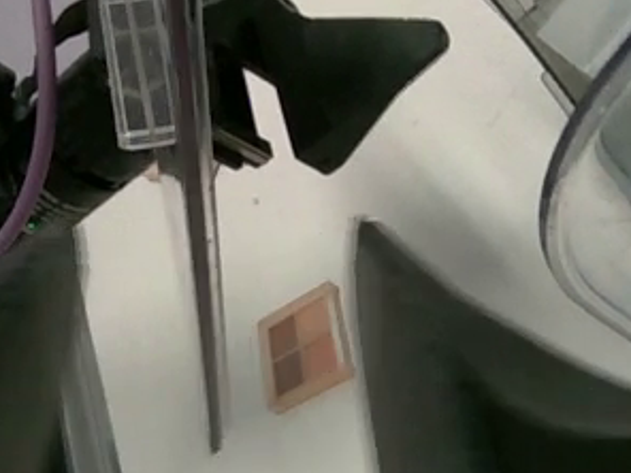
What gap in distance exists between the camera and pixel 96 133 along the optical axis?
331mm

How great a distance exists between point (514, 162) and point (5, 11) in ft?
1.755

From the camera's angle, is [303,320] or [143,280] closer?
[303,320]

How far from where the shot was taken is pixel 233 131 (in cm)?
32.5

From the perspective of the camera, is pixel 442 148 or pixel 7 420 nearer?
pixel 7 420

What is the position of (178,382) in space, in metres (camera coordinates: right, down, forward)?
(-0.107, 0.111, 0.652)

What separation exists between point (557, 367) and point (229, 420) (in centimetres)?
52.9

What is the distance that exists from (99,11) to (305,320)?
0.339 m

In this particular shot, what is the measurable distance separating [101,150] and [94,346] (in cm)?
44.6

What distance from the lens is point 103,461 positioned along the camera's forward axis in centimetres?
67.4

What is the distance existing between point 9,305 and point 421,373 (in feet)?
0.170

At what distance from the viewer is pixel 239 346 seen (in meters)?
0.621

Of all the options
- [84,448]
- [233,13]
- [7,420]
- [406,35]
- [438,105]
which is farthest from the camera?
[84,448]

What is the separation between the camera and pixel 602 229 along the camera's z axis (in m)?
0.453

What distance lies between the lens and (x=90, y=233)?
83.6cm

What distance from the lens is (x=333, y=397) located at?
0.543m

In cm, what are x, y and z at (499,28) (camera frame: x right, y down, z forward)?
(12.5, -14.2, 56.8)

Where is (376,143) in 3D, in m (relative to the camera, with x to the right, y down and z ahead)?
(0.043, -0.068, 0.606)

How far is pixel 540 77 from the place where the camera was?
20.77 inches

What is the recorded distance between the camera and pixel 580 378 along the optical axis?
0.279 ft

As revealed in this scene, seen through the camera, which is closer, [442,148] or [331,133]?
[331,133]

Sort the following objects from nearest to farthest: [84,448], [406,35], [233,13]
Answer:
[233,13] < [406,35] < [84,448]

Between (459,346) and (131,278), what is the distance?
68.5cm
